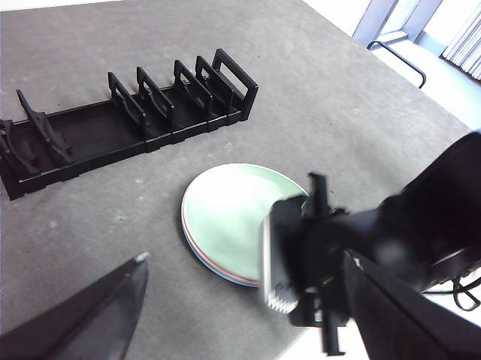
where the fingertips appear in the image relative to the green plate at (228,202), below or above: below
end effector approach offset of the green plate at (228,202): 14.7 inches
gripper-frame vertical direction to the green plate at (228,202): down
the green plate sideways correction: left by 1.1 inches
